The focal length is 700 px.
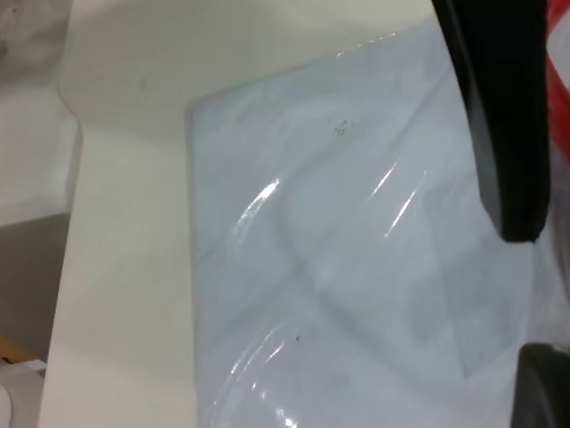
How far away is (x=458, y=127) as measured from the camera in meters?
0.327

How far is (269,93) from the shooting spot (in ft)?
1.249

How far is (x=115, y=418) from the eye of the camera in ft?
0.997

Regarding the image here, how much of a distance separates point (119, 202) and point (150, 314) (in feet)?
0.244

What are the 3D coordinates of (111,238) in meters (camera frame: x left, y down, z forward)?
(0.088, 0.012, 0.361)

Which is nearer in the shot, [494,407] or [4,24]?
[494,407]

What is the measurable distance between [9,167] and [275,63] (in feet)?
1.525

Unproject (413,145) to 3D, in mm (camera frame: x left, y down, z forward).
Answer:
(-60, -32, 330)

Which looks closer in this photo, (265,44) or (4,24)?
(265,44)

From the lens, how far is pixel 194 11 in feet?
1.456

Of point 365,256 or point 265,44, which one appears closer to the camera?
point 365,256

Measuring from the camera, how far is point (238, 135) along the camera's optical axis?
371 mm

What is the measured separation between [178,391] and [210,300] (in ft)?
0.137

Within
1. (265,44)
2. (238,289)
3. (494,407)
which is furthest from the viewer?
(265,44)

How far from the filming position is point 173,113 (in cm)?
39.8

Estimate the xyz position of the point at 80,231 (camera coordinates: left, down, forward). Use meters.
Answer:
(0.106, 0.009, 0.371)

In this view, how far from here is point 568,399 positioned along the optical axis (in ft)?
0.335

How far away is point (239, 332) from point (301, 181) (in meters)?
0.080

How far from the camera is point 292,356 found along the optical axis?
292 mm

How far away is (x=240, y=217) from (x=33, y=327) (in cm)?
64.0

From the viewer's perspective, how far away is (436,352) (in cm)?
27.2

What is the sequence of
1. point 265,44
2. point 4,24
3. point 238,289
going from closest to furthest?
point 238,289 → point 265,44 → point 4,24

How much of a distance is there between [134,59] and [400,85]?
6.85 inches
